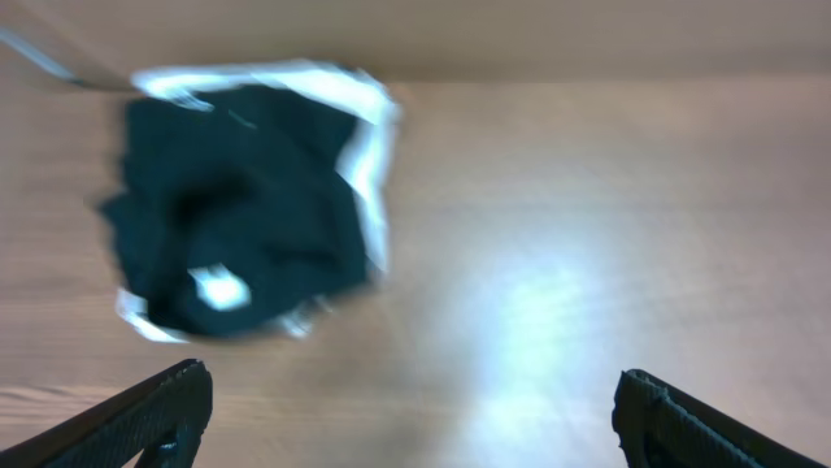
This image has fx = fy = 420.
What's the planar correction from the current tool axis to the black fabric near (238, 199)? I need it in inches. left 5.7 in, then down 2.1 in
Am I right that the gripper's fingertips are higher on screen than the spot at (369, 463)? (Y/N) Y
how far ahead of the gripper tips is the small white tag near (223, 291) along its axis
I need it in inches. 8.2 in
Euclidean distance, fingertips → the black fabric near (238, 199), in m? 0.292 m
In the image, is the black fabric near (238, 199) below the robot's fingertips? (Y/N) N
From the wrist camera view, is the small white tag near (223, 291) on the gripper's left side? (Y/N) Y
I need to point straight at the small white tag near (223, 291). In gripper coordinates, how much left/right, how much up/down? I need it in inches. left 6.0 in, then down 4.5 in
